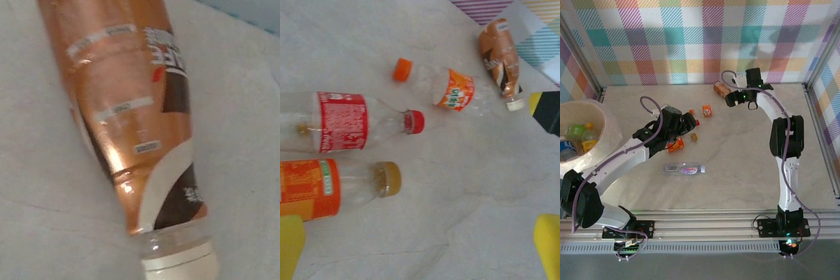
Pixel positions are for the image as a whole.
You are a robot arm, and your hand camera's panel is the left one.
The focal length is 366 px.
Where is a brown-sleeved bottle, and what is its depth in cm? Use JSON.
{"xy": [125, 92], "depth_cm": 14.6}
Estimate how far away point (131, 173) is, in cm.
15.1
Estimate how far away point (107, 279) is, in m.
0.178
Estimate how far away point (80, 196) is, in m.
0.189
